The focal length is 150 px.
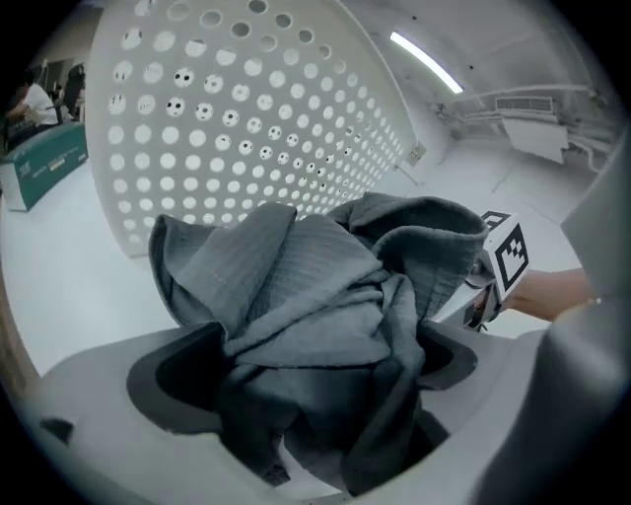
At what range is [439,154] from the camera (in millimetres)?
2642

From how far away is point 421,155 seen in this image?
9.140 feet

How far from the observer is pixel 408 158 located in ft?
9.544

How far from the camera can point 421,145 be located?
104.10 inches

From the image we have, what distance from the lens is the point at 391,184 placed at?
340.3 cm

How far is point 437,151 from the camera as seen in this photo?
2.613 metres
